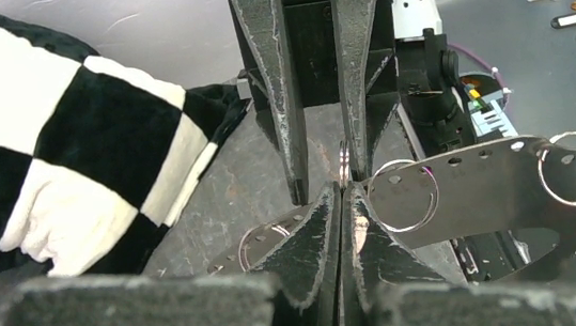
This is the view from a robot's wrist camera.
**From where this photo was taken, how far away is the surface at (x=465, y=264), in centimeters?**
about 49.3 centimeters

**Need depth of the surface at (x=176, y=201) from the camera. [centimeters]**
about 70.4 centimeters

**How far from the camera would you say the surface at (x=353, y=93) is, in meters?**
about 0.159 meters

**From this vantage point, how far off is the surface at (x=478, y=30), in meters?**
about 0.686 meters

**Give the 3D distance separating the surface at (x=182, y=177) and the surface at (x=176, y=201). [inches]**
about 1.4 inches

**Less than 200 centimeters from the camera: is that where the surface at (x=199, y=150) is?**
yes

